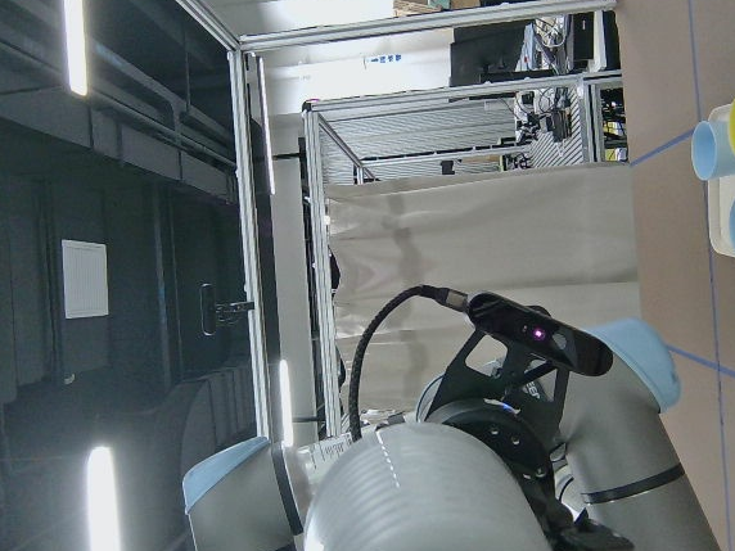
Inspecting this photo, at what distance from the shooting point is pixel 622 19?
131.3cm

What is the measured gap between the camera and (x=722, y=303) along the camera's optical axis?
928 mm

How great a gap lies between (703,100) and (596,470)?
74.1 centimetres

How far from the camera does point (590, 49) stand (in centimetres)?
200.9

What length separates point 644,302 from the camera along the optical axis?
1.326 m

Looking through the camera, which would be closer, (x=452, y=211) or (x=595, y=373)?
(x=595, y=373)

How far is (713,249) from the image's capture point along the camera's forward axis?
3.121 ft

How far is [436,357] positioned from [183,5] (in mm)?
1291

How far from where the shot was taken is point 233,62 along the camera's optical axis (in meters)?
1.465

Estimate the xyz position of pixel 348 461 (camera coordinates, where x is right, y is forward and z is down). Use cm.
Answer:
(-0.8, 26.0, 8.1)

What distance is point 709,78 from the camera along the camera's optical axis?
0.911m

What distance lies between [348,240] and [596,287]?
827 millimetres

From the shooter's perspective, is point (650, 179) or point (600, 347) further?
point (650, 179)

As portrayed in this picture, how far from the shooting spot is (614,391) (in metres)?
0.464

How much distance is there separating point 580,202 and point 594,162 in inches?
5.69

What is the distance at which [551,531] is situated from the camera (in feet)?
1.006

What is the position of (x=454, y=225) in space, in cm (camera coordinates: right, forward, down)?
(28.9, 196.6, -16.7)

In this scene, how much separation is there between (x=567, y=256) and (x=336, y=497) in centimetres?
179.1

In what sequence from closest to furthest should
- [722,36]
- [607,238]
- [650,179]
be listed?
1. [722,36]
2. [650,179]
3. [607,238]

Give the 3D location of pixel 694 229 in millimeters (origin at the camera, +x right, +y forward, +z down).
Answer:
(569, 1018, -80)

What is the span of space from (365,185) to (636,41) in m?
0.988

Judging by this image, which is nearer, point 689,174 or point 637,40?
point 689,174

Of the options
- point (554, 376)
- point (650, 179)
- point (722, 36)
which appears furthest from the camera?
point (650, 179)
